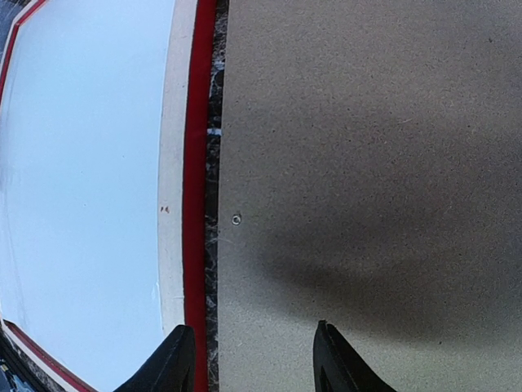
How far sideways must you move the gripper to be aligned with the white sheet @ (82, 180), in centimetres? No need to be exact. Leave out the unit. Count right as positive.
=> -13
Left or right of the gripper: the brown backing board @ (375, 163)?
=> right
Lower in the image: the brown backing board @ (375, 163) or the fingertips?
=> the fingertips
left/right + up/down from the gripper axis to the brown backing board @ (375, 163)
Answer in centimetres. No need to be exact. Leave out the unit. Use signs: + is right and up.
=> [5, 5]
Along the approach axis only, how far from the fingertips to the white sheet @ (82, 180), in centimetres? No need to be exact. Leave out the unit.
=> 11
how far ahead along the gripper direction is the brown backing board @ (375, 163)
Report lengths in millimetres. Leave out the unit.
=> 43
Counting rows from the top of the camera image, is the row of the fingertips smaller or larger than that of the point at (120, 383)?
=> smaller
